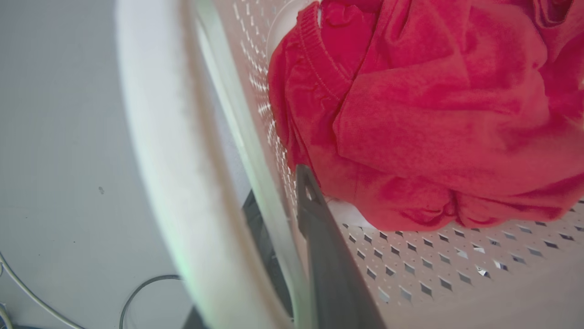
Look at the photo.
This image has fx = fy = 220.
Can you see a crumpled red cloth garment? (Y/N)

Y.

